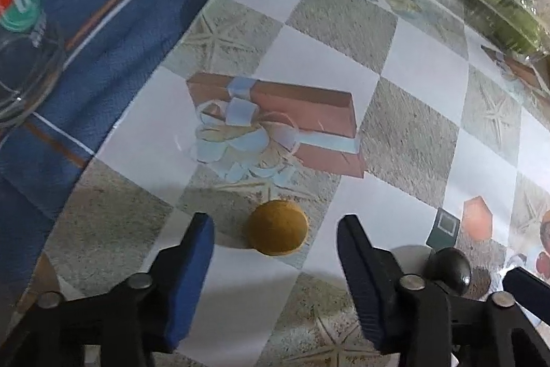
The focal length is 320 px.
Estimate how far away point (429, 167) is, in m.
0.172
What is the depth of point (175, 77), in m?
0.166
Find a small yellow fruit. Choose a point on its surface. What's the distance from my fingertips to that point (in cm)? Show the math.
Where the fingertips would meet: at (271, 219), depth ≈ 13.1 cm
Small yellow fruit: at (277, 226), depth ≈ 12.5 cm
Ahead = object depth - fingertip depth = 12.5 - 13.1 = -0.6 cm
Right of the fingertips ≈ 0.2 cm
Down from the fingertips ≈ 0.1 cm
Distance = √(ahead² + right² + down²) = √((-0.6)² + 0.2² + 0.1²) = 0.6 cm
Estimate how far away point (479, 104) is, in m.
0.198
